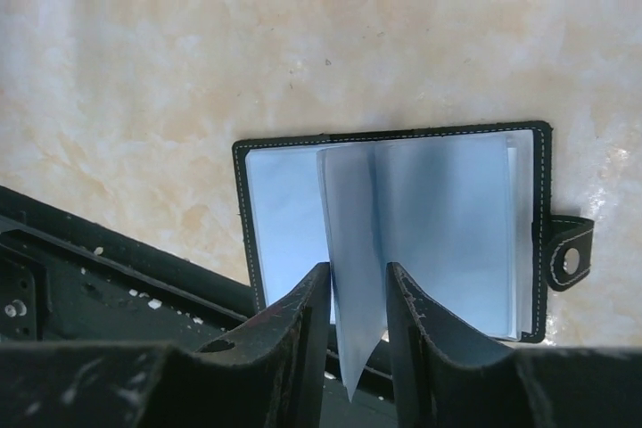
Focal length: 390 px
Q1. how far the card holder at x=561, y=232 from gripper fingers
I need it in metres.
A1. 0.088

